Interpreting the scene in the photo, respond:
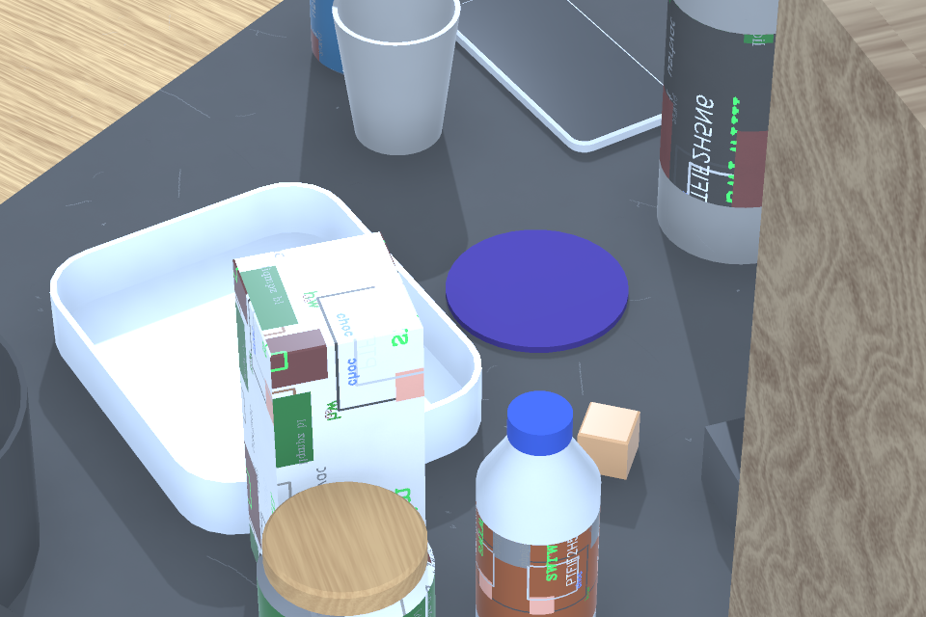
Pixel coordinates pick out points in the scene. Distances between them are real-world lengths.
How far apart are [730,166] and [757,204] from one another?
31mm

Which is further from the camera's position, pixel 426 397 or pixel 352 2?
pixel 352 2

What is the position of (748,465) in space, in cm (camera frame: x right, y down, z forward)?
(10.3, 5.7, 109.7)

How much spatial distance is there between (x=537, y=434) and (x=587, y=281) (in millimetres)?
302

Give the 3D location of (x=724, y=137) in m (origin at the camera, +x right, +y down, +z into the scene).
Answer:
(0.140, -0.092, 1.621)

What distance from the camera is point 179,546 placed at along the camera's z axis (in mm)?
1508

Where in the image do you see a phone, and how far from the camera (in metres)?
(562,69), 1.801 metres

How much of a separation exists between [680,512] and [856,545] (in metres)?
0.513

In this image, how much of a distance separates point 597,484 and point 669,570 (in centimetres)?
11.4

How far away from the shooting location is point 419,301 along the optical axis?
5.266ft

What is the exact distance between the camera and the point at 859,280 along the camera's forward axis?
96.0 cm

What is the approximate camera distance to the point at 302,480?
1.388 metres

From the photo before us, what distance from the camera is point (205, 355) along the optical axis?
1613 mm

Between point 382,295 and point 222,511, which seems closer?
point 382,295

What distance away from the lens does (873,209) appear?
0.937m

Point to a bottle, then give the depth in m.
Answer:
(537, 517), 1.383 m

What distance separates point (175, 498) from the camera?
5.005 feet

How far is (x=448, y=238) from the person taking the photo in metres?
1.693

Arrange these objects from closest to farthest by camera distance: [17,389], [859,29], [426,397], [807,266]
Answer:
1. [859,29]
2. [807,266]
3. [17,389]
4. [426,397]
